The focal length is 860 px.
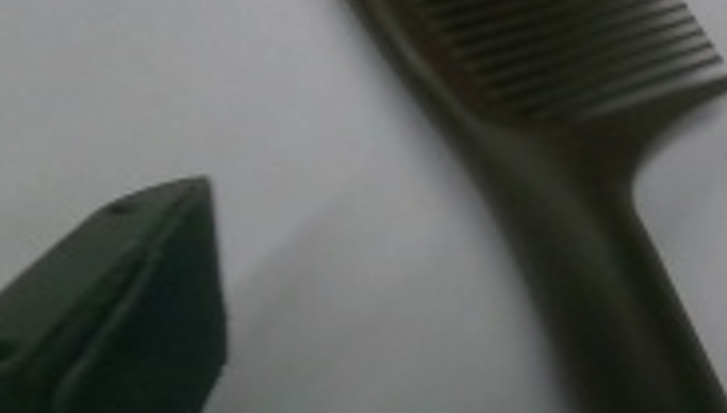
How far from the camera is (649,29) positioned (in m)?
0.14

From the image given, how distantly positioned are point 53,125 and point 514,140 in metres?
0.07

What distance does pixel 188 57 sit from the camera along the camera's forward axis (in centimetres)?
13.2

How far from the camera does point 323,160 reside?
0.13 metres

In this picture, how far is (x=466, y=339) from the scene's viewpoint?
12.4 centimetres

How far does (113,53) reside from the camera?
13.2 centimetres

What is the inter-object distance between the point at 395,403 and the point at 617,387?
0.103 ft

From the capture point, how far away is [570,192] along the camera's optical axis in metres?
0.13

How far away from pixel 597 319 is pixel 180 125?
67 millimetres

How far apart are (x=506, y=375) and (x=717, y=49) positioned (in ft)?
0.21

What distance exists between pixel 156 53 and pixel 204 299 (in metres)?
0.05

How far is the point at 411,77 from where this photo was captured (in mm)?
132

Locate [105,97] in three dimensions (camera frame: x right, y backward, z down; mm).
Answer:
(-37, -130, -16)

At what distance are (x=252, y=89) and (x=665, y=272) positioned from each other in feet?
0.22

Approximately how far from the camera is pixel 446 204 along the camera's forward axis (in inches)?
5.06

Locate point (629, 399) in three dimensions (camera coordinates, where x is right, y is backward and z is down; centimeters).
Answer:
(3.8, -11.9, 2.7)

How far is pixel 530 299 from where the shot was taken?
125 mm

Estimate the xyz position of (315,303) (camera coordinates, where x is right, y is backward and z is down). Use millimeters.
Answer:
(-6, -124, 14)
